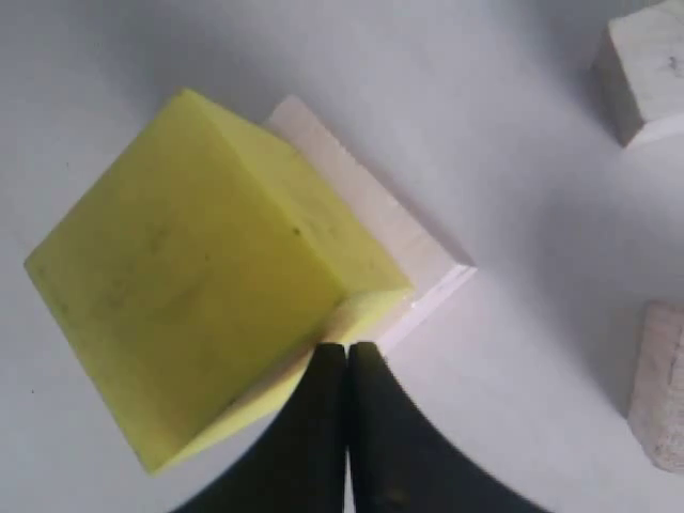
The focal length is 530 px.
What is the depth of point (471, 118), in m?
0.236
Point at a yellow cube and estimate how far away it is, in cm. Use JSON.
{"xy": [210, 259], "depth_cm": 11.6}
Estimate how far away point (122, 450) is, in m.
0.284
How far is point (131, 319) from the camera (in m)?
0.123
